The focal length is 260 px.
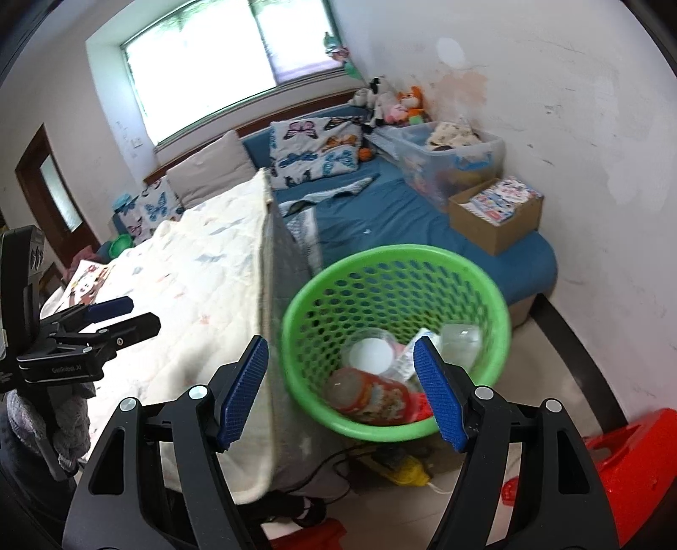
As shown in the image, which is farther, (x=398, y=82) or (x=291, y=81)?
(x=291, y=81)

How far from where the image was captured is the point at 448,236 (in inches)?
30.29

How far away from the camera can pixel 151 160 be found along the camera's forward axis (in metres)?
1.844

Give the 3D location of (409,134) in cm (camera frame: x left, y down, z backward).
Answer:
(-29.7, -59.4, -97.9)

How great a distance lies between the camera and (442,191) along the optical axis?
824mm

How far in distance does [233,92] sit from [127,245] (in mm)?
1655

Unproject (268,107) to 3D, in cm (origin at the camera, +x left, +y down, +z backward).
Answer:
(65.3, -149.2, -195.2)

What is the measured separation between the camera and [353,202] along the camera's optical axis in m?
1.097

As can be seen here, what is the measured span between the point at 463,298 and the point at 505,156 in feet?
2.401

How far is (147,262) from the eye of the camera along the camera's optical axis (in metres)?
0.534

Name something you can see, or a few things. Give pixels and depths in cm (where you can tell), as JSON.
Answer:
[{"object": "clear storage box", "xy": [449, 157]}, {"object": "green mesh basket", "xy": [394, 262]}, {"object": "colourful label", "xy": [372, 396], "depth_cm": 28.3}, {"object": "red stool", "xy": [635, 457]}, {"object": "clear plastic cup", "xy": [461, 339]}, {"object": "white lid", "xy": [368, 353], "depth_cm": 41.9}]

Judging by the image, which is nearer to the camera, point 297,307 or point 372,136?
point 297,307

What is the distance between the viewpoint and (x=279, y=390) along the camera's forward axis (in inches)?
9.36

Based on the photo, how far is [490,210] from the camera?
0.699m

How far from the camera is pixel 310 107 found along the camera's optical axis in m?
1.717

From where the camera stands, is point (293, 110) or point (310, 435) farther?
point (293, 110)

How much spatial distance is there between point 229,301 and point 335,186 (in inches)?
43.10

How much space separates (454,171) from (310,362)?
73.9 cm
